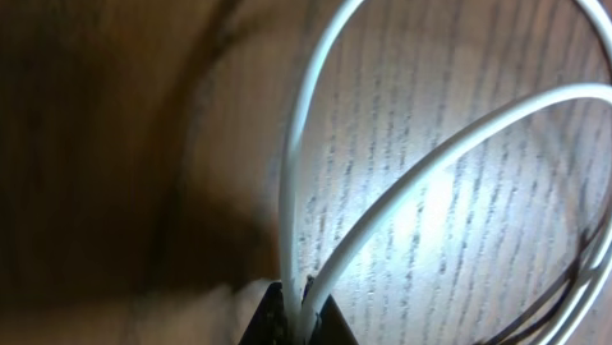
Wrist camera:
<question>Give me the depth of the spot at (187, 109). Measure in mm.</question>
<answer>About 89 millimetres</answer>
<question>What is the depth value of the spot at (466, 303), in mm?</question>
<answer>About 122 millimetres</answer>
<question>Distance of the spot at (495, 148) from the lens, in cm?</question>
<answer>About 10.8 centimetres</answer>
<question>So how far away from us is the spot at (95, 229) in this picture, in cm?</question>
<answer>About 9.3 centimetres</answer>
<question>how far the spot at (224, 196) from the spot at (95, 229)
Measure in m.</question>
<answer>About 0.030 metres</answer>
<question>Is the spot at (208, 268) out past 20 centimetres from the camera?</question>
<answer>No</answer>
